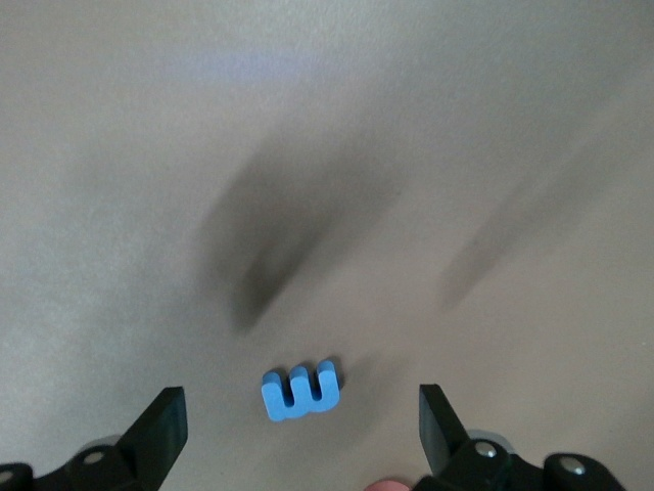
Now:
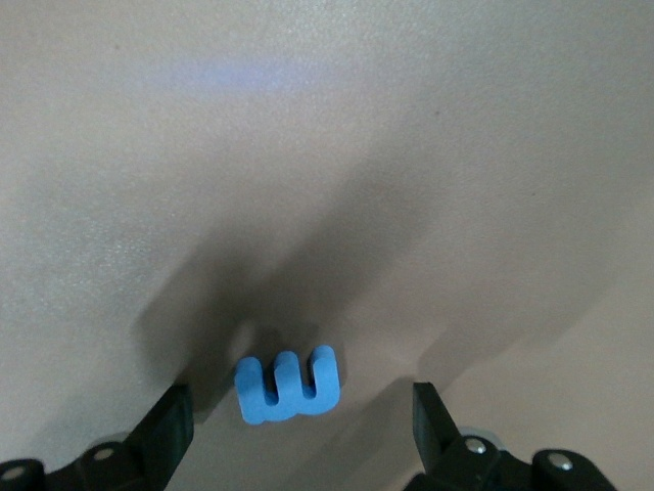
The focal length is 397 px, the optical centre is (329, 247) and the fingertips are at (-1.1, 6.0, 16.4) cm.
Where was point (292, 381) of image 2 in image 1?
[304, 388]
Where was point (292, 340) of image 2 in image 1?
[302, 357]
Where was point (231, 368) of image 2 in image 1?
[257, 381]
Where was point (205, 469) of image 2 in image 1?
[242, 455]
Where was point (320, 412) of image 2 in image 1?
[325, 410]
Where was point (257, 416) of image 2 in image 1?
[279, 415]
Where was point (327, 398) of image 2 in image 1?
[330, 399]
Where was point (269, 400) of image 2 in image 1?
[287, 403]
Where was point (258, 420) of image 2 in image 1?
[279, 418]
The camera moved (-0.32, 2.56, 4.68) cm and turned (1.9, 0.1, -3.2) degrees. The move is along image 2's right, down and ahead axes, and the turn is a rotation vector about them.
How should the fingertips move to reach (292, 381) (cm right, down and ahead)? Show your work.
In image 1: (304, 388)
Lens distortion: small
Corrected for the turn = (304, 388) rotated by (-1.9, -0.1, 3.2) degrees = (295, 401)
Disparity in y = 401 − 381 = 20 px
Pixels from centre = 401 − 247 = 154 px
Depth = (focal length × move down − pixels from centre × move ahead) ÷ disparity = (397 × 2.56 − 154 × 4.68) ÷ 20 = (1016.32 − 720.72) ÷ 20 = 295.6 ÷ 20 = 14.8 cm
Right of the camera = (x − centre x) × depth ÷ focal length = (292 − 329) × 14.8 ÷ 397 = -1.4 cm
Down from the camera = (y − centre y) × depth ÷ focal length = (381 − 247) × 14.8 ÷ 397 = 5.0 cm
From the fingertips = (right, down, depth) − fingertips = (-1.4, 5.0, 14.8) − (-1.1, 6.0, 16.4) = (-0.3, -1.0, -1.6) cm
Between the fingers? maybe
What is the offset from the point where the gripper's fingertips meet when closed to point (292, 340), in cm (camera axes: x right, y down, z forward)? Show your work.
In image 1: (302, 357)
Lens distortion: small
Corrected for the turn = (302, 357) rotated by (-1.9, -0.1, 3.2) degrees = (295, 370)
Disparity in y = 370 − 340 = 30 px
Pixels from centre = 370 − 247 = 123 px
Depth = (focal length × move down − pixels from centre × move ahead) ÷ disparity = (397 × 2.56 − 123 × 4.68) ÷ 30 = (1016.32 − 575.64) ÷ 30 = 440.68 ÷ 30 = 14.7 cm
Right of the camera = (x − centre x) × depth ÷ focal length = (292 − 329) × 14.7 ÷ 397 = -1.4 cm
Down from the camera = (y − centre y) × depth ÷ focal length = (340 − 247) × 14.7 ÷ 397 = 3.4 cm
From the fingertips = (right, down, depth) − fingertips = (-1.4, 3.4, 14.7) − (-1.1, 6.0, 16.4) = (-0.3, -2.6, -1.7) cm
Between the fingers? no
